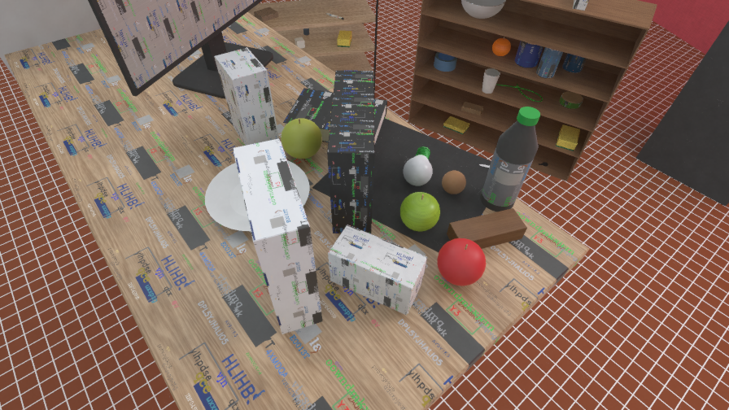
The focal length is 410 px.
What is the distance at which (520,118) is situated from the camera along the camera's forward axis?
0.604 metres

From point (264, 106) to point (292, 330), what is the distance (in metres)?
0.418

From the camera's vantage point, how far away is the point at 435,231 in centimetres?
69.3

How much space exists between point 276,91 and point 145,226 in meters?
0.439

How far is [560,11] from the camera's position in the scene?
1586mm

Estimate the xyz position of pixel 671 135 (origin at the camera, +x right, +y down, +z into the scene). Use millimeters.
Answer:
(1305, -296, 1744)

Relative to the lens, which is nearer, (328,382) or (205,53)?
(328,382)

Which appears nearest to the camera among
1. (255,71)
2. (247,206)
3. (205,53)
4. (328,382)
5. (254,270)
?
(247,206)

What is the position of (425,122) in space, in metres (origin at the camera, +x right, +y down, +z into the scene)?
(0.309, -0.415, 2.062)

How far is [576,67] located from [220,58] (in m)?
1.413

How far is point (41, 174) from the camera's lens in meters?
1.782

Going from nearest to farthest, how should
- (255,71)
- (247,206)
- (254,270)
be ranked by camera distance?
(247,206) < (254,270) < (255,71)

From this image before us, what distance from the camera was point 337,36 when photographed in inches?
80.43

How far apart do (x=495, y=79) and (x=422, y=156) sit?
1.132m

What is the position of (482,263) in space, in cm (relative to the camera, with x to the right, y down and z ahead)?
(16.8, 8.3, 58.8)

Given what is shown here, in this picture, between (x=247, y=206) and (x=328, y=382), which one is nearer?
(x=247, y=206)

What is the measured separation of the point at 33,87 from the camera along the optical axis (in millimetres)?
961

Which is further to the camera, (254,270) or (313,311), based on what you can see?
(254,270)

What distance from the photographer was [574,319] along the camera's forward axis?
1.367m

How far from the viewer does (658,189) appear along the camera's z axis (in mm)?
1776

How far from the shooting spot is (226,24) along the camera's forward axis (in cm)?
97.5

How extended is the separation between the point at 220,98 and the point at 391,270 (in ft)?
2.066

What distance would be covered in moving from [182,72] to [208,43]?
0.107 metres
